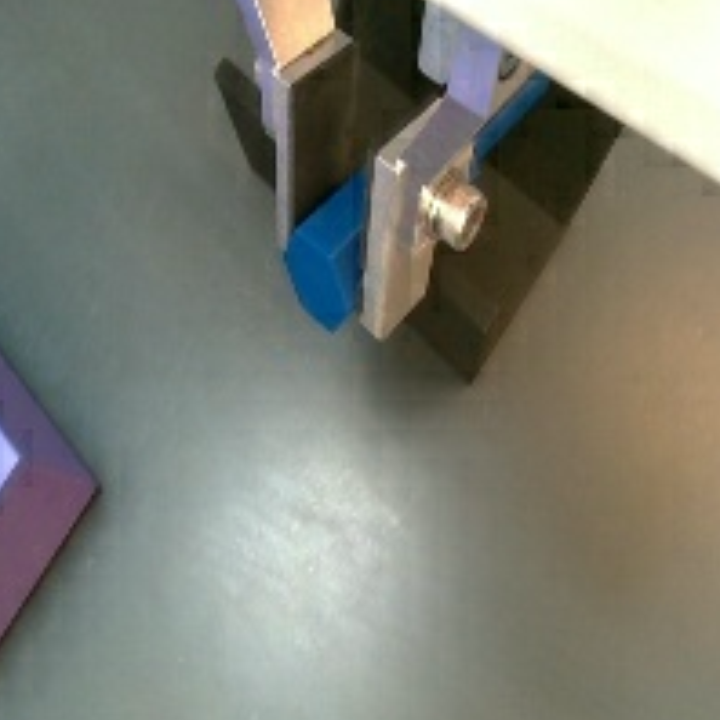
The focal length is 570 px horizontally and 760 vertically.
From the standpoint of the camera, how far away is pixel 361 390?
0.22 m

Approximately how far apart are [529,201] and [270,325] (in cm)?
10.8

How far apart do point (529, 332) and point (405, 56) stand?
0.323 feet

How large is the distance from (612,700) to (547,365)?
88 mm

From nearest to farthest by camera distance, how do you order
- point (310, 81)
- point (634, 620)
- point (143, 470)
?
point (310, 81) < point (634, 620) < point (143, 470)

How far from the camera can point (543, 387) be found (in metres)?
0.22

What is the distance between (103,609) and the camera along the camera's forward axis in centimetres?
21.4

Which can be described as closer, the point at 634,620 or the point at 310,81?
the point at 310,81

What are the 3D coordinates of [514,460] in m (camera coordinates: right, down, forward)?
(0.056, 0.028, 0.213)

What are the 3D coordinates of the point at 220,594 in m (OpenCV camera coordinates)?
(-0.053, 0.067, 0.212)

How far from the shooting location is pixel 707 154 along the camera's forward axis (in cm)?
6.4

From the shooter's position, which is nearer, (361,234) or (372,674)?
(361,234)

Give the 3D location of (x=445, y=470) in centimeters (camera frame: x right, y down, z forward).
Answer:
(3.1, 3.1, 21.5)

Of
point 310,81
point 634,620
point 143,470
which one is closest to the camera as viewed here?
point 310,81

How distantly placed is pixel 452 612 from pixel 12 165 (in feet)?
0.83

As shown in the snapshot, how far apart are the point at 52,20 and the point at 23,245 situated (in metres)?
0.10

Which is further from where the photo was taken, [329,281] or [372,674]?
[372,674]

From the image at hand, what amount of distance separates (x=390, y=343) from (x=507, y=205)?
0.199 feet

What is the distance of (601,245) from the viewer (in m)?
0.23

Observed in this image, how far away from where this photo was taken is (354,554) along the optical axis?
21.1 centimetres

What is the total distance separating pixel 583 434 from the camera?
21.3 centimetres

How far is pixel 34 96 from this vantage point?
27.1 centimetres

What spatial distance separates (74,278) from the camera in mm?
247
